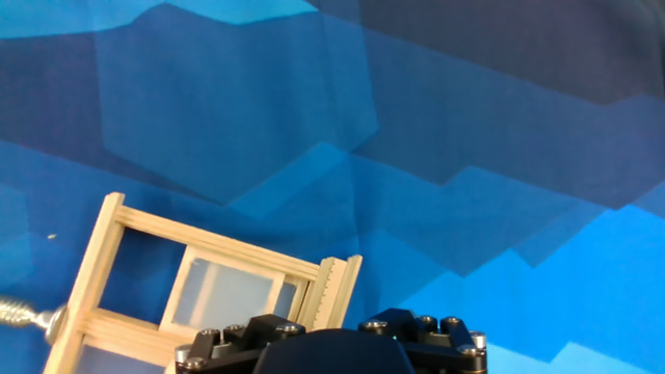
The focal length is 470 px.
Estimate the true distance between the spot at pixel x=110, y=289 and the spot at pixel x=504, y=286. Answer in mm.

About 241 millimetres apart.

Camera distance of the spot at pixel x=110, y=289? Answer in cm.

The depth is 27.8 centimetres.

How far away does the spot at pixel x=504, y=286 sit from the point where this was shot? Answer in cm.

The spot at pixel x=504, y=286 sits about 29.9 centimetres away.

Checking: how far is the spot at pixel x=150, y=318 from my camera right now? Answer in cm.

The spot at pixel x=150, y=318 sits about 28.0 centimetres away.

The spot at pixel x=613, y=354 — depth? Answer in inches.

Estimated at 11.9 inches.

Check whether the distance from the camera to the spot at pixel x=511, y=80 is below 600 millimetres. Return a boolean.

true

